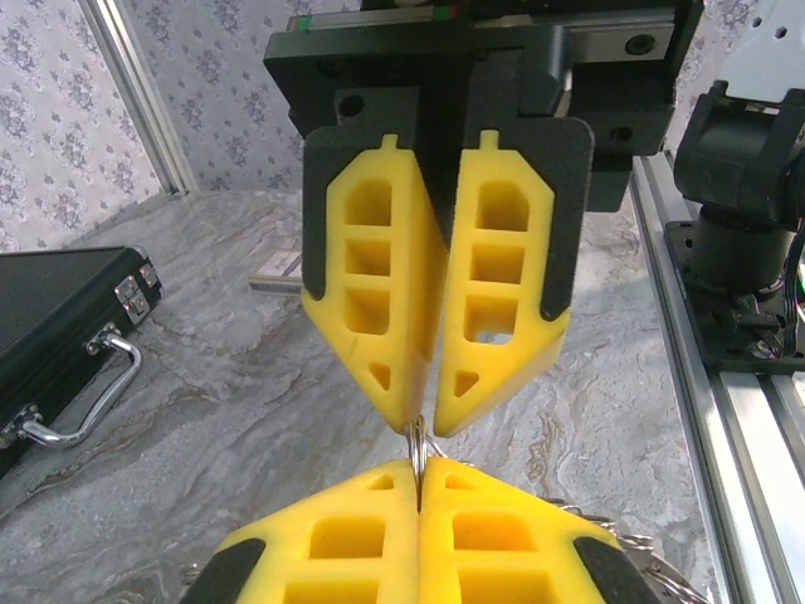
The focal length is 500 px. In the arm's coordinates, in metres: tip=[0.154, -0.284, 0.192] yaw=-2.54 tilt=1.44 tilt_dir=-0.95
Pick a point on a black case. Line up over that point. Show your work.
Black case: pixel (59, 296)
Where the gripper would land: below the image
Offset right in the image ~ -0.316 m
Offset up in the image ~ 0.284 m
Image right, in the arm's axes = (cos(yaw), sin(yaw)) = (cos(-2.54), sin(-2.54)) = (-0.824, -0.566)
Image up, in the arm's axes = (-sin(yaw), cos(yaw)) = (0.566, -0.824)
Move = offset right * image right + offset up * image up = -0.316 * (-0.824, -0.566) + 0.284 * (0.566, -0.824) = (0.421, -0.055) m
New position = tip + move = (0.154, -0.284) + (0.421, -0.055) = (0.575, -0.339) m
Length of the move = sqrt(0.421**2 + (-0.055)**2) = 0.425 m
Lined up to begin with (within 0.02 m)? 0.425 >= 0.02, so no
